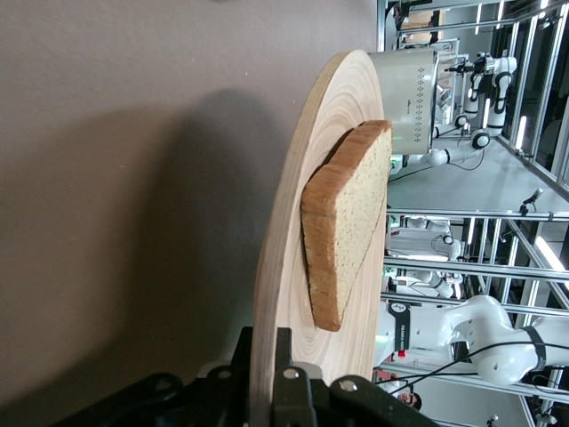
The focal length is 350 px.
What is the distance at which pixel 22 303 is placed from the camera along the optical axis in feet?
0.34

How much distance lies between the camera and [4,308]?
99 mm

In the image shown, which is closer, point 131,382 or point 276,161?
point 131,382

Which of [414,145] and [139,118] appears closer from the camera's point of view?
[139,118]

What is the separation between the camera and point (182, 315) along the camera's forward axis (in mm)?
183

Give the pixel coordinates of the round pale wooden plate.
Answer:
[293,223]

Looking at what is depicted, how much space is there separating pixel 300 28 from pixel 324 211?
0.31 metres

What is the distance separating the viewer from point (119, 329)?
0.14 meters

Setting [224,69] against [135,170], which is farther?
[224,69]

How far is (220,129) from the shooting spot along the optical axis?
214 millimetres

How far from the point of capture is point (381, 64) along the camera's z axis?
2.616ft

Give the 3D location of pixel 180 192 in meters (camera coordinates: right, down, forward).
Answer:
(-0.055, -0.013, 0.179)

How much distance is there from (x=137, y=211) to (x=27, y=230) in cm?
4.8

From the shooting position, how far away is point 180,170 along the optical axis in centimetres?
17.7

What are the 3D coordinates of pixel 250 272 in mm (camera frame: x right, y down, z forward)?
(-29, 43, 267)

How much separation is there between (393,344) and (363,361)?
60.7 cm

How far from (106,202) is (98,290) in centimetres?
3.4

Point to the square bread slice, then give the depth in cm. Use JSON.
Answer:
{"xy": [342, 231], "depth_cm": 15.5}

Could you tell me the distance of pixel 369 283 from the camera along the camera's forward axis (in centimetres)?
32.0
